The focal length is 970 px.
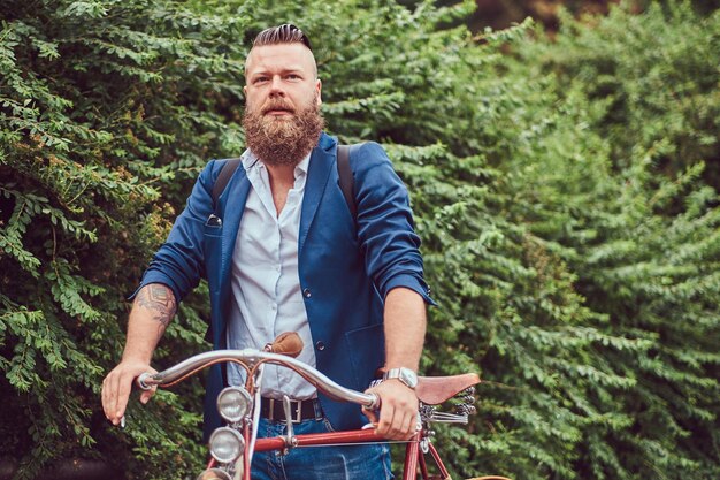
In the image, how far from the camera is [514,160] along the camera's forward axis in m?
6.42

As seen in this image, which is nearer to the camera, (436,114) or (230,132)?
(230,132)

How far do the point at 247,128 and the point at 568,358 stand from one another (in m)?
3.46

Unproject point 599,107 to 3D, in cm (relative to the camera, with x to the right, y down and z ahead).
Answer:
(213, -118, 862)

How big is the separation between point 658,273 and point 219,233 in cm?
420

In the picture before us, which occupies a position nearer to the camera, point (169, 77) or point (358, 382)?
point (358, 382)

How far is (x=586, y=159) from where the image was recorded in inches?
276

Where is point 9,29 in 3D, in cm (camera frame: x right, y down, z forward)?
(-138, -83, 383)

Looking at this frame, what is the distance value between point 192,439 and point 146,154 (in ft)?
4.32

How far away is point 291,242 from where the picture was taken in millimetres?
3156

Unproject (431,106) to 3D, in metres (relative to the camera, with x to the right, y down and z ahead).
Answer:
(0.44, -0.81, 5.91)

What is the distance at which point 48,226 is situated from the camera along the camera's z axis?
3.82 meters

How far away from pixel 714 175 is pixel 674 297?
104 inches

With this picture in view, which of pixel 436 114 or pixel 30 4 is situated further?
pixel 436 114

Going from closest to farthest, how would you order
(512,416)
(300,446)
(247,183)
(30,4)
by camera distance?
(300,446)
(247,183)
(30,4)
(512,416)

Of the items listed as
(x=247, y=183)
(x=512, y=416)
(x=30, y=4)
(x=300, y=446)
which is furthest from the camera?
(x=512, y=416)

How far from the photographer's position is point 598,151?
7812 millimetres

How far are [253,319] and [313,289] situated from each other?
24 centimetres

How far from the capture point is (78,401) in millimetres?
3705

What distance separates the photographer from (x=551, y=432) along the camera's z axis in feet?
18.1

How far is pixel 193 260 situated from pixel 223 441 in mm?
944

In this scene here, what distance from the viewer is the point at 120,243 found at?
4.06 m

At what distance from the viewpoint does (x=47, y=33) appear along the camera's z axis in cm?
414
